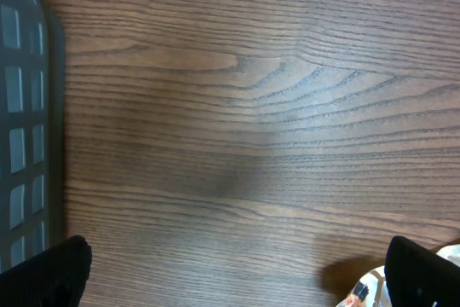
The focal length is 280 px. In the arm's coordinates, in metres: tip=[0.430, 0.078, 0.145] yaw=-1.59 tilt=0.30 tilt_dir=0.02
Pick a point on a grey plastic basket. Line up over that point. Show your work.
Grey plastic basket: pixel (12, 89)
Where the gripper would land: (234, 165)
Offset right in the image ≈ -0.128 m
Offset up in the image ≈ 0.060 m
Image right, in the arm's axes = (cos(yaw), sin(yaw)) = (cos(-1.59), sin(-1.59)) = (-0.019, -1.000)
Image up, in the arm's axes = (-sin(yaw), cos(yaw)) = (1.000, -0.019)
Move = offset right × image right + offset up × image up = -0.128 × (-0.019, -1.000) + 0.060 × (1.000, -0.019) = (0.062, 0.127) m
Goal = tip + move = (0.430, 0.078) + (0.062, 0.127) = (0.492, 0.205) m
Distance to move = √(0.062² + 0.127²) = 0.141 m
Lined up to begin with (within 0.02 m)? 0.141 ≥ 0.02, so no
